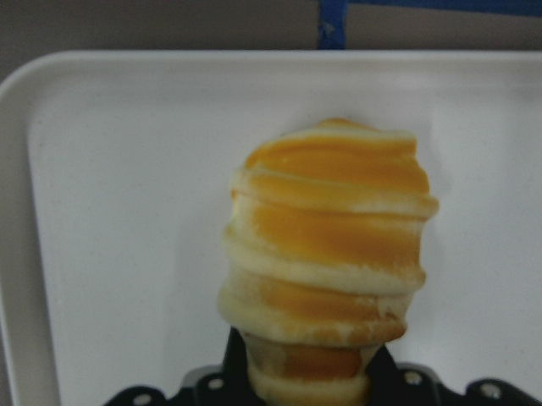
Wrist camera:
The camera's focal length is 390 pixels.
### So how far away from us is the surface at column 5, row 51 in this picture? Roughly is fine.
130 mm.

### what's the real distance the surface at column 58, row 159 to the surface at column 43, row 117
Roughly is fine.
15 mm.

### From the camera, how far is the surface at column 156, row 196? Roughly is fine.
139 mm.

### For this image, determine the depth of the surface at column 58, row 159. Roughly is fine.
135 mm.

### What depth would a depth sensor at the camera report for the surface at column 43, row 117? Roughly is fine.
131 mm.

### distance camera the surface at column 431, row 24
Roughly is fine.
136 mm.

